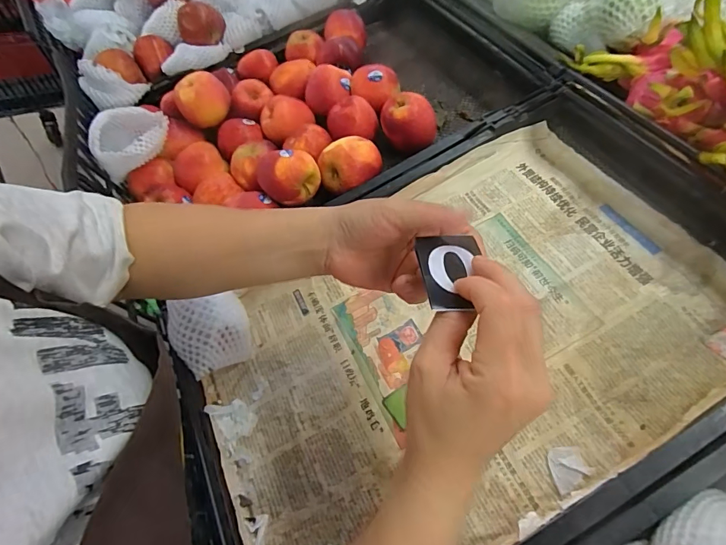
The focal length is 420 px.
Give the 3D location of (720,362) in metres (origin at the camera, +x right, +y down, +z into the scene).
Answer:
(0.326, 0.082, 0.365)

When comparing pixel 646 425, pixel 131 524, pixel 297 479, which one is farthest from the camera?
pixel 297 479

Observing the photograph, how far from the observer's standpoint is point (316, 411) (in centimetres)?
44.5

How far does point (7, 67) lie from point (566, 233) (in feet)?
6.185

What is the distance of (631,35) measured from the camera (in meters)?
0.558

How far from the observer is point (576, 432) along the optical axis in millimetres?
373

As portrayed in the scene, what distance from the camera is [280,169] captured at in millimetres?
515

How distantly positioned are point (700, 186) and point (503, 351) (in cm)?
40.6

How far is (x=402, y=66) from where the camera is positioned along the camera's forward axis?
695 mm

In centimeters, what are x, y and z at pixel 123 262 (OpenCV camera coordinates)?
(-18.8, -0.8, 34.2)

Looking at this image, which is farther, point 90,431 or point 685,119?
point 685,119

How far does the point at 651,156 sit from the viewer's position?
0.482m

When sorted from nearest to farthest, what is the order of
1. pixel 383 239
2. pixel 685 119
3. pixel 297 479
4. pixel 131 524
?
pixel 131 524 → pixel 383 239 → pixel 297 479 → pixel 685 119

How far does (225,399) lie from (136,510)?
26.2 centimetres

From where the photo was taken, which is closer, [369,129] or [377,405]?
[377,405]

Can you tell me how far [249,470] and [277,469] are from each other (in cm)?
2.9

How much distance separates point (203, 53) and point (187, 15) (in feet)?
0.197

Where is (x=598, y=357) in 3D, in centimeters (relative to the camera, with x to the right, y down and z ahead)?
(22.9, 8.2, 39.6)

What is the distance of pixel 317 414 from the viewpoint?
0.442 metres

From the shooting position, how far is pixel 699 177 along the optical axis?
1.453ft

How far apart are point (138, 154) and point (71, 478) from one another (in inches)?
18.68

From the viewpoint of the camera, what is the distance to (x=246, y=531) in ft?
1.301

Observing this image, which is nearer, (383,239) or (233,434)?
(383,239)
